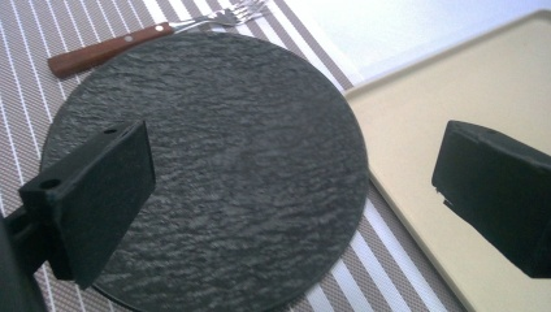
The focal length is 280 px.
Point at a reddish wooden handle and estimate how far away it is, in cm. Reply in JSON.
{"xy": [69, 63], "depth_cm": 21.5}
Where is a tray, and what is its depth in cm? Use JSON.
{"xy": [481, 85], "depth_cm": 28.6}
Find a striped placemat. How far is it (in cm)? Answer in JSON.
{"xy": [384, 278], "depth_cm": 18.9}
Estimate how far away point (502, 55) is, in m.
0.315
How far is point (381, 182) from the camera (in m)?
0.212
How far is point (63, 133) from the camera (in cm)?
17.7
